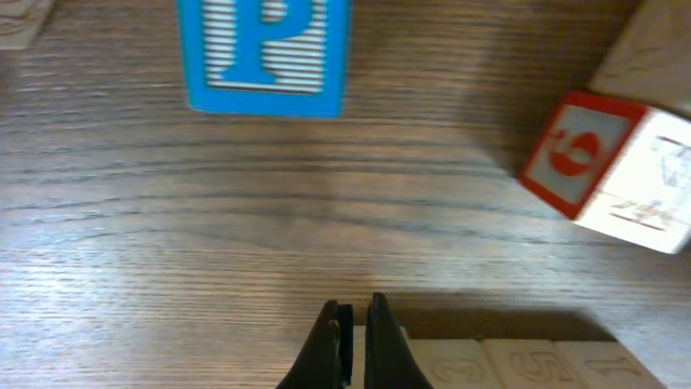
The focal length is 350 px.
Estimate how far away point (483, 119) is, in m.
0.10
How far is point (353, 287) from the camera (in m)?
0.13
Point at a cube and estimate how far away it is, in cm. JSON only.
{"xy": [608, 169], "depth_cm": 8.0}
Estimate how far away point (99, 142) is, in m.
0.10
